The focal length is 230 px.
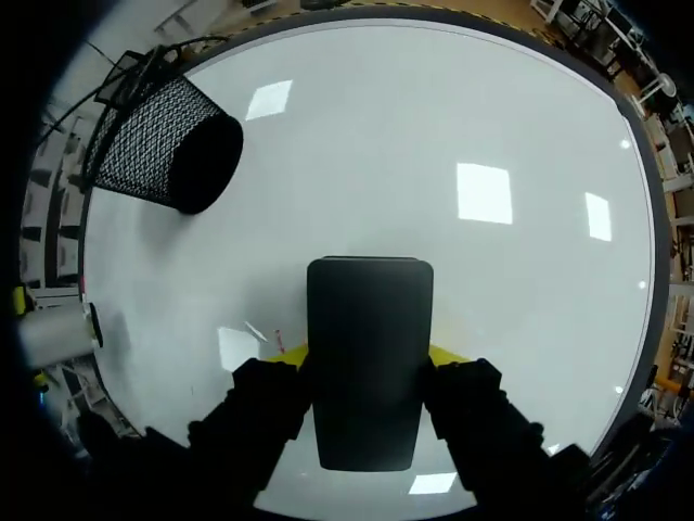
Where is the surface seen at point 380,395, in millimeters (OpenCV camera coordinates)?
(7, 56, 83)

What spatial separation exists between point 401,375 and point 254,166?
5.65 inches

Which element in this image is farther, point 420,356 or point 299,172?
point 299,172

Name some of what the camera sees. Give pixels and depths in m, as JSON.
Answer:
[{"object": "small red fleck", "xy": [279, 340], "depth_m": 0.123}]

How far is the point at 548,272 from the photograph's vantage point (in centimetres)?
10.4

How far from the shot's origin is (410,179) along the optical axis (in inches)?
4.53

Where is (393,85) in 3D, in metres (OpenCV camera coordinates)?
(0.020, -0.115, 0.116)

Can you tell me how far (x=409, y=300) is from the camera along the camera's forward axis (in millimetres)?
85

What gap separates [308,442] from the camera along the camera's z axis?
12.1 centimetres

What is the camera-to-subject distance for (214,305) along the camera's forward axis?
0.13 m

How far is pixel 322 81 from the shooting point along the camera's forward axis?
122 millimetres

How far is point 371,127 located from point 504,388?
0.588ft

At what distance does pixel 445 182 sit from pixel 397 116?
0.164ft

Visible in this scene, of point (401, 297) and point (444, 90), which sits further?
point (444, 90)

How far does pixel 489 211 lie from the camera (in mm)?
110

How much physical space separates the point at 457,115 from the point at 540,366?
169 mm

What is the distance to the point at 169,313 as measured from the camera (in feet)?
0.45
